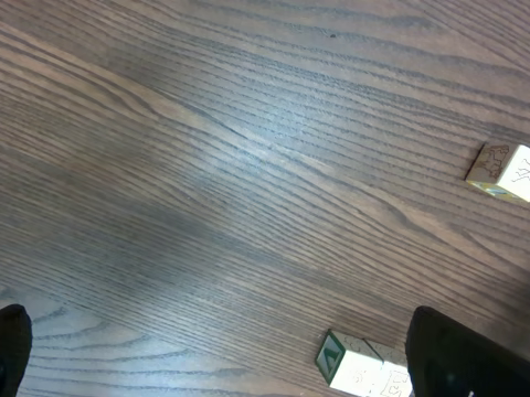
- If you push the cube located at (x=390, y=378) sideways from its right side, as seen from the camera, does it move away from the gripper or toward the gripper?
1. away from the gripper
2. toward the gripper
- 2
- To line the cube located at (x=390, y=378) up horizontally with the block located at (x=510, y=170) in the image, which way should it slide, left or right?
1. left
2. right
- 2
